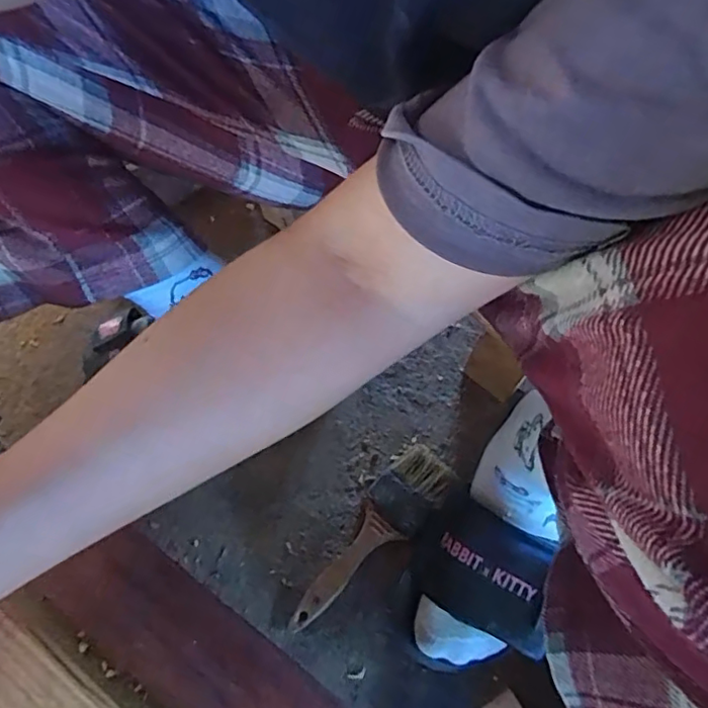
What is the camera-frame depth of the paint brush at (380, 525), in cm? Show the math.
Edge pixels: (437, 455), (293, 632)
Physical size across the view ~ 19.6 cm
Apparent size = sqrt((437 - 293)**2 + (632 - 455)**2) = 228 px
Focal length ~ 590 px
Distance from the camera = focal length * physical size / apparent size = 590 * 19.6 / 228 = 50.7 cm
